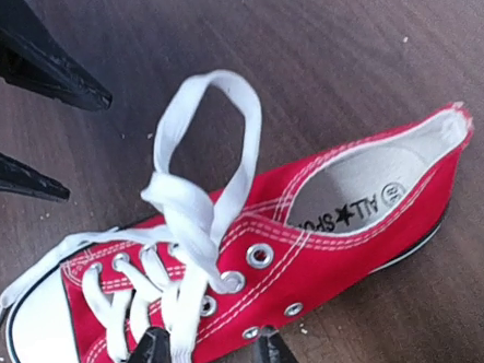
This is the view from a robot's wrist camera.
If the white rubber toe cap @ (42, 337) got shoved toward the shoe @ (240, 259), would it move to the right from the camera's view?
yes
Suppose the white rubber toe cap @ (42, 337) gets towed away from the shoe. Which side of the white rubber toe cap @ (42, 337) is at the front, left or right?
left
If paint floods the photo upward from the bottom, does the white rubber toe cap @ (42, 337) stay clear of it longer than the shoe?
no
